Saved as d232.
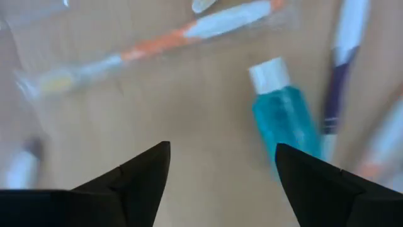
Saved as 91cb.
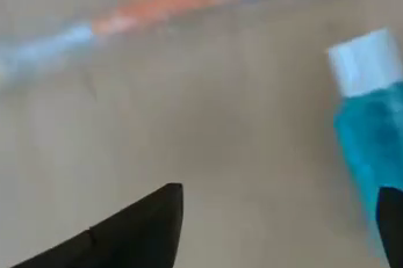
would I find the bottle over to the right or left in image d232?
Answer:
right
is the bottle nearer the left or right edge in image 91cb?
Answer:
right
